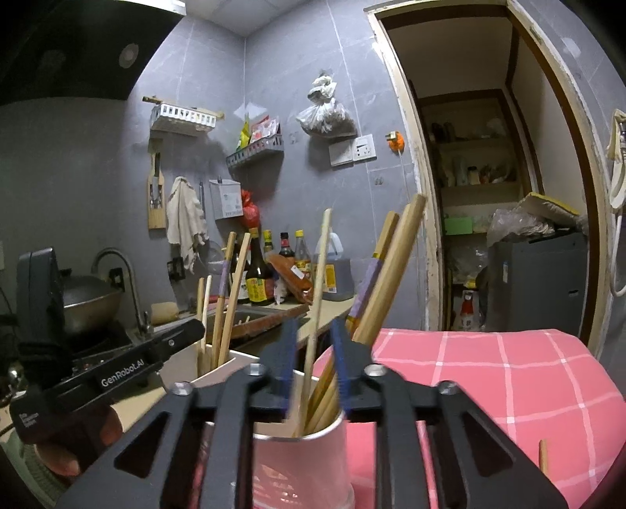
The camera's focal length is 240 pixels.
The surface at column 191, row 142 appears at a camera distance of 81cm.
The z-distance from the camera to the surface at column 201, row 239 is 81cm.
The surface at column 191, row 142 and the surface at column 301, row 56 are 64cm apart.
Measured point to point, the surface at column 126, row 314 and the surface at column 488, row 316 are 186cm apart.
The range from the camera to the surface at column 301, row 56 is 81cm.
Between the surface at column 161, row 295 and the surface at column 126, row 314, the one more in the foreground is the surface at column 126, row 314.
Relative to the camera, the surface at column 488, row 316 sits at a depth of 122cm.
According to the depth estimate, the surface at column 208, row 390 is 7cm from the camera.
